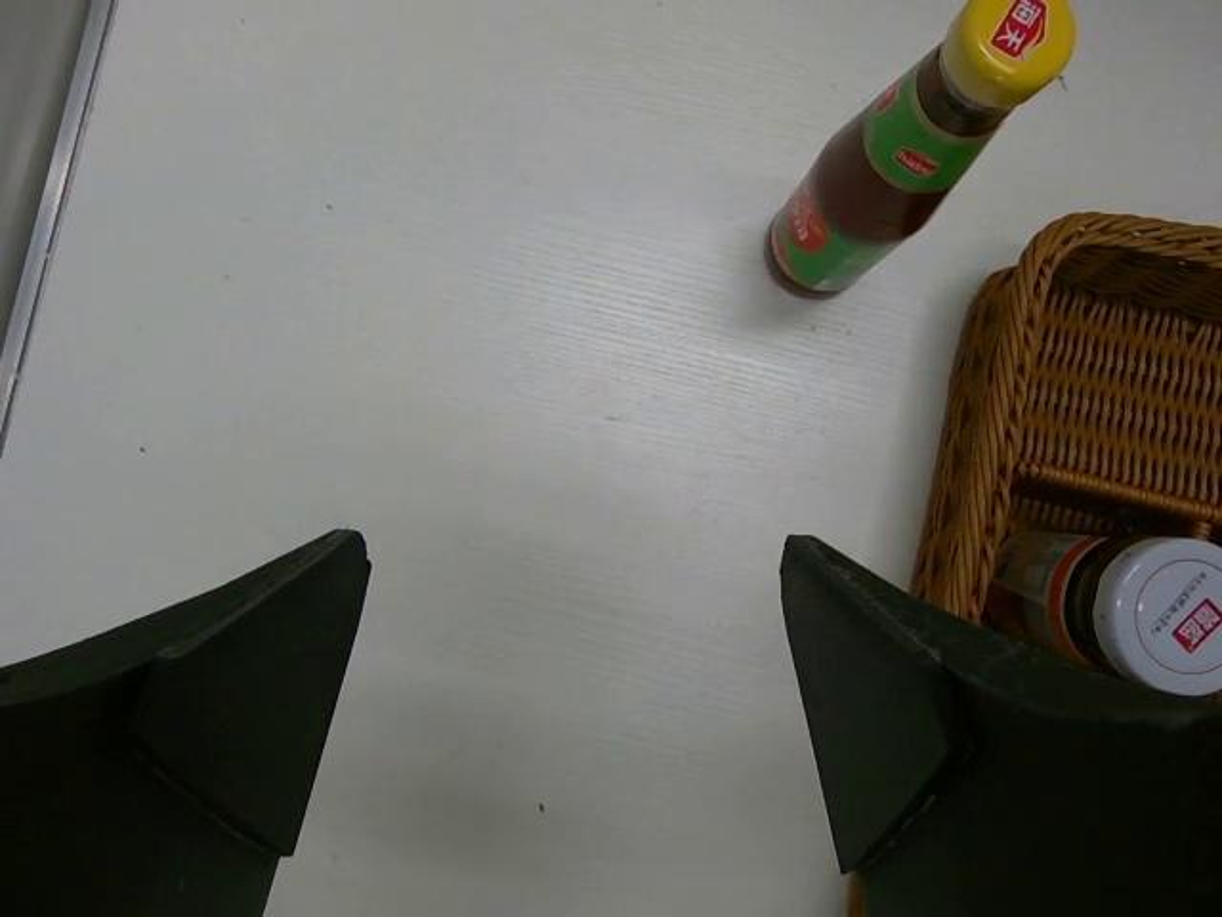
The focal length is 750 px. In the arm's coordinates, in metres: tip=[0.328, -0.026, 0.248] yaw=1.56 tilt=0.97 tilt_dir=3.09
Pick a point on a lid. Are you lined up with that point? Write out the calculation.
Lid: pixel (1007, 48)
Going straight down, the gripper lands at: (563, 539)
Offset right in the picture ≈ 0.121 m
Offset up in the picture ≈ 0.138 m
Picture right, in the arm's axes = (cos(yaw), sin(yaw)) = (cos(1.56), sin(1.56)) = (0.011, 1.000)
Picture up, in the arm's axes = (-sin(yaw), cos(yaw)) = (-1.000, 0.011)
Move = offset right × picture right + offset up × picture up = 0.121 × (0.011, 1.000) + 0.138 × (-1.000, 0.011) = (-0.137, 0.123) m
Goal = tip + move = (0.328, -0.026) + (-0.137, 0.123) = (0.191, 0.097) m
Distance to move = √((-0.137)² + 0.123²) = 0.184 m
Lined up (within 0.02 m)? 0.184 ≥ 0.02, so no
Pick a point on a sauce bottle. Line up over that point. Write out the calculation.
Sauce bottle: pixel (884, 172)
Going straight down, the gripper lands at: (563, 539)
Offset right in the picture ≈ 0.113 m
Offset up in the picture ≈ 0.132 m
Picture right, in the arm's axes = (cos(yaw), sin(yaw)) = (cos(1.56), sin(1.56)) = (0.011, 1.000)
Picture up, in the arm's axes = (-sin(yaw), cos(yaw)) = (-1.000, 0.011)
Move = offset right × picture right + offset up × picture up = 0.113 × (0.011, 1.000) + 0.132 × (-1.000, 0.011) = (-0.131, 0.114) m
Goal = tip + move = (0.328, -0.026) + (-0.131, 0.114) = (0.197, 0.088) m
Distance to move = √((-0.131)² + 0.114²) = 0.174 m
Lined up before moving (within 0.02 m)? 0.174 ≥ 0.02, so no
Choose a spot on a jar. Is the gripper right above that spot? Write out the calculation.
Jar: pixel (1127, 606)
Going straight down, the gripper lands at: (563, 539)
Offset right in the picture ≈ 0.217 m
Offset up in the picture ≈ -0.024 m
Picture right, in the arm's axes = (cos(yaw), sin(yaw)) = (cos(1.56), sin(1.56)) = (0.011, 1.000)
Picture up, in the arm's axes = (-sin(yaw), cos(yaw)) = (-1.000, 0.011)
Move = offset right × picture right + offset up × picture up = 0.217 × (0.011, 1.000) + (-0.024) × (-1.000, 0.011) = (0.026, 0.217) m
Goal = tip + move = (0.328, -0.026) + (0.026, 0.217) = (0.354, 0.191) m
Distance to move = √(0.026² + 0.217²) = 0.219 m
Lined up (within 0.02 m)? 0.219 ≥ 0.02, so no
